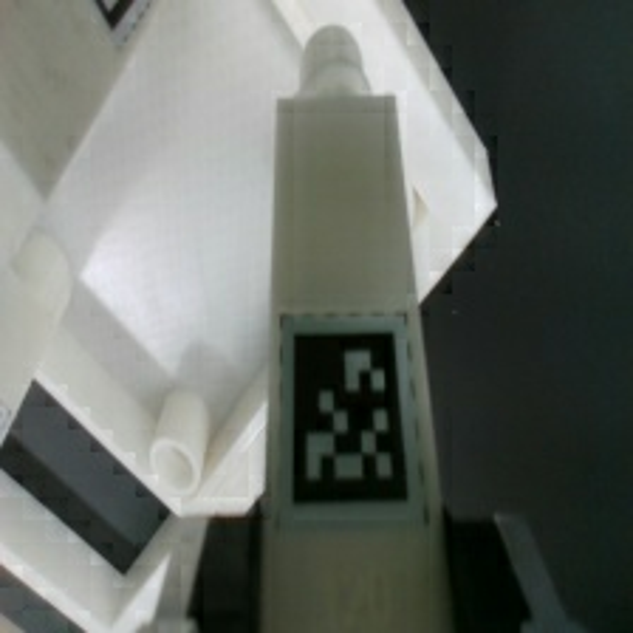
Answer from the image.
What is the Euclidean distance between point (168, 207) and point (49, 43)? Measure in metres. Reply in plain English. The real-world distance between point (168, 207) and point (49, 43) is approximately 0.149 metres.
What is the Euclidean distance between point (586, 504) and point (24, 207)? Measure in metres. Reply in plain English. The real-world distance between point (586, 504) and point (24, 207) is approximately 0.330 metres.
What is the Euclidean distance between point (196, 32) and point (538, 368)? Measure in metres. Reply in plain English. The real-world distance between point (196, 32) and point (538, 368) is approximately 0.215 metres.
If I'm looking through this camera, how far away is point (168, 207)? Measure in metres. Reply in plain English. From the lens, point (168, 207) is about 0.247 metres away.
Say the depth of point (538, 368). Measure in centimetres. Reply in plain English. In camera coordinates, point (538, 368) has a depth of 26.4 centimetres.
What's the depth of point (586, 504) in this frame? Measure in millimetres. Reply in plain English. Point (586, 504) has a depth from the camera of 302 millimetres.
